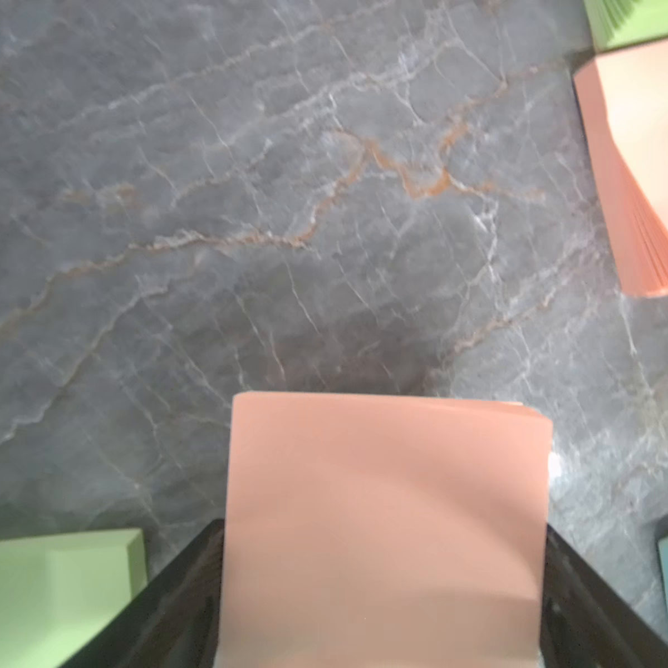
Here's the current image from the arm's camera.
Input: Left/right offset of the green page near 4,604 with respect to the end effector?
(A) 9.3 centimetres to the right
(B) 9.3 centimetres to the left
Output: (B)
